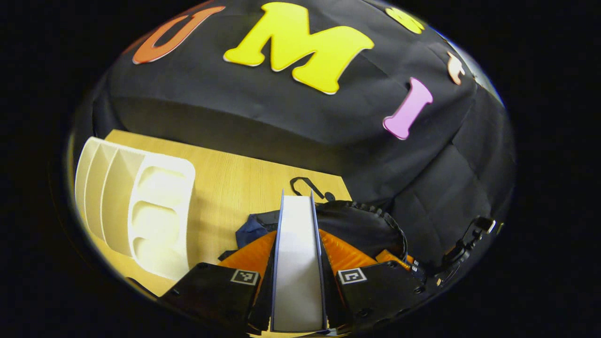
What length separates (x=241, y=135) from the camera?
1.452ft

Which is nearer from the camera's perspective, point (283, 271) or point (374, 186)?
point (283, 271)

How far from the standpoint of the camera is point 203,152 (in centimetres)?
43.3

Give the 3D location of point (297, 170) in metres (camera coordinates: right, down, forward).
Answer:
(-0.007, -0.013, 0.617)

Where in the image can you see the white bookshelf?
(141, 207)

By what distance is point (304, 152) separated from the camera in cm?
56.1

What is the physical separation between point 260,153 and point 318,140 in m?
0.21

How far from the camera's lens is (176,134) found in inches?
14.17

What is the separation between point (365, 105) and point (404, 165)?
33.7cm

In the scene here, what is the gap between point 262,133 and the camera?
457 mm

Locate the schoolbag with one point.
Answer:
[361, 225]

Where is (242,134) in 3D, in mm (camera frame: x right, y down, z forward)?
(-180, -139, 441)

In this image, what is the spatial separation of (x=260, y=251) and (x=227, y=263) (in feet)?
0.10

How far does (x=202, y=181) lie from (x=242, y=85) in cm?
32.5

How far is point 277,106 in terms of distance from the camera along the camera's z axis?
39.4 centimetres

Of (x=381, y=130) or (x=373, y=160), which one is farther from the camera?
(x=373, y=160)

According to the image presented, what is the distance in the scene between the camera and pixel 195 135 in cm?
39.2

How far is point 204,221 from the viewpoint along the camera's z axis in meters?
0.29

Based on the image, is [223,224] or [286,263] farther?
[223,224]
